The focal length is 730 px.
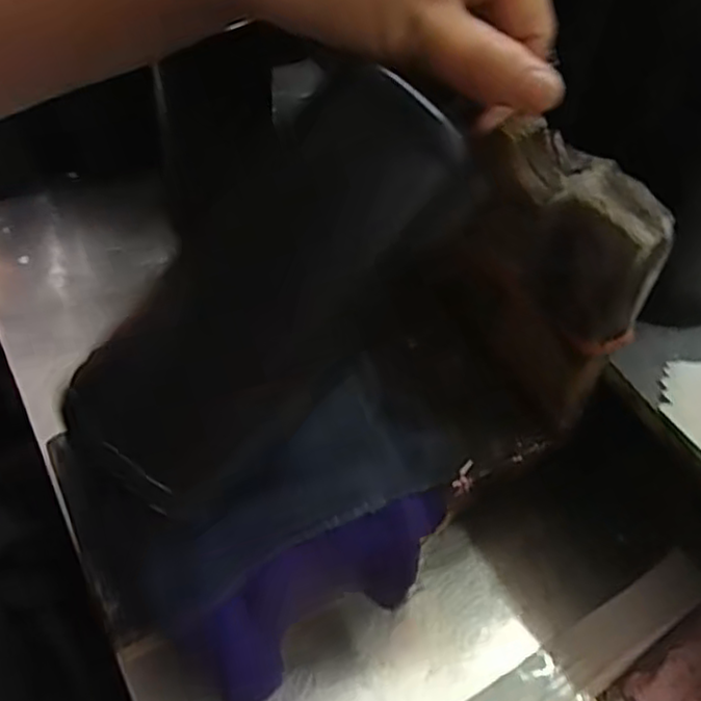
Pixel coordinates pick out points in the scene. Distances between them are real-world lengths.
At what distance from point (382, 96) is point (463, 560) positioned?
25.6 cm

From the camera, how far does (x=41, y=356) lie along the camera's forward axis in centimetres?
47.5

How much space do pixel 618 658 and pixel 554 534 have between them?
0.071 metres

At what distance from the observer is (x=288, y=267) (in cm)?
28.1

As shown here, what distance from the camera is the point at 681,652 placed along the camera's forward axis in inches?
14.48

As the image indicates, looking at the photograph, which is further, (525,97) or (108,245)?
(108,245)

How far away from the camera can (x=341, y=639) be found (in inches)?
14.63

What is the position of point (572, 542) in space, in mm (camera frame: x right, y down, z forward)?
(125, 108, 410)

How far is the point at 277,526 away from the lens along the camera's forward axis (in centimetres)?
29.3

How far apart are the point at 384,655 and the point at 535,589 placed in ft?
0.296

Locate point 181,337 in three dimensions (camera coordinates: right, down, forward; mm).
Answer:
(-65, -5, 280)

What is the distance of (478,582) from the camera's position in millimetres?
394

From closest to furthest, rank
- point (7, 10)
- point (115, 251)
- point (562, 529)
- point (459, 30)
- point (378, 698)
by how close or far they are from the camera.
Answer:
point (459, 30)
point (7, 10)
point (378, 698)
point (562, 529)
point (115, 251)

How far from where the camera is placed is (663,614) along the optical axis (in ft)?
1.254

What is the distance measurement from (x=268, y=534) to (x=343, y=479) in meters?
0.040

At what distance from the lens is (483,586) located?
393mm

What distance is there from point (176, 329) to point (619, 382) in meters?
0.195

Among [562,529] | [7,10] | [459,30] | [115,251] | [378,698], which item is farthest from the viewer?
[115,251]

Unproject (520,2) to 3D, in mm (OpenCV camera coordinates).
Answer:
(61, -125, 262)

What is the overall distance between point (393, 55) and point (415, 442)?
0.547ft

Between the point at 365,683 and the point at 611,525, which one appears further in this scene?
the point at 611,525

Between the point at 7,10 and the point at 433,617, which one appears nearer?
the point at 7,10

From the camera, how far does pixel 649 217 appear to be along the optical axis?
266 mm
